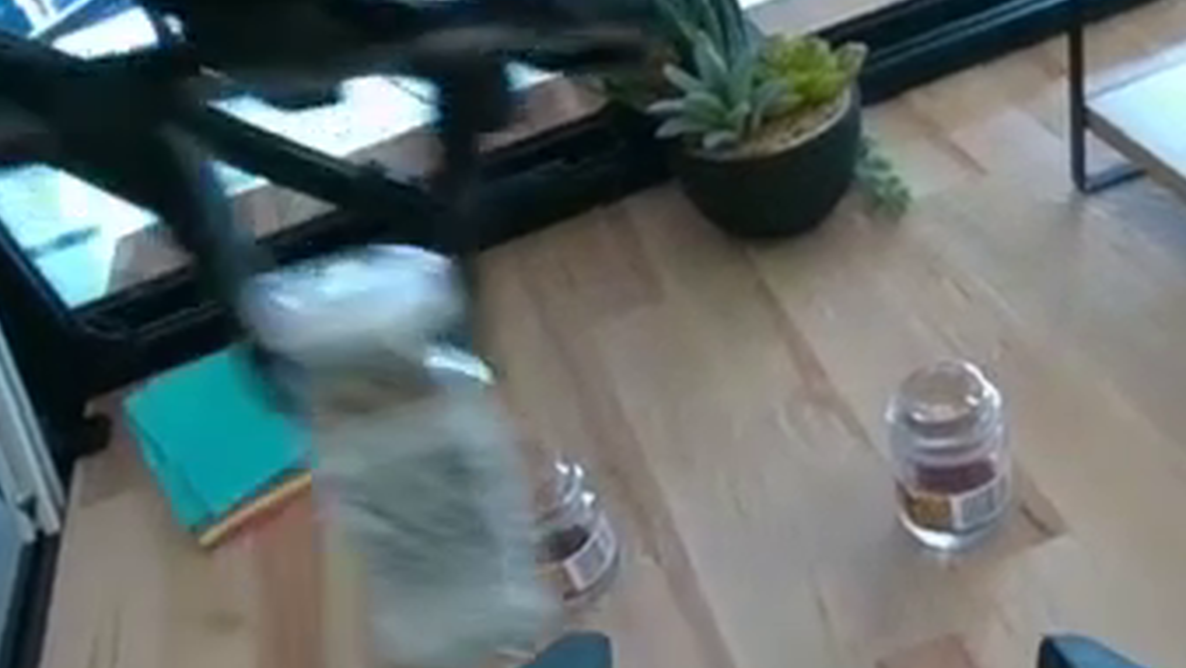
For this photo, is the white-lidded jar at (348, 313) or the dark pot at (767, 197) closer to the camera?
=> The white-lidded jar.
How long is the dark-lidded spice jar at (949, 410), measured along its longest visible side?
=> 6.6 cm.
How wide does the hand have to open to take the dark-lidded spice jar at (949, 410)?
=> 4.0 cm.
Estimate the camera's range to the dark-lidded spice jar at (949, 410).
=> 38.0 cm.
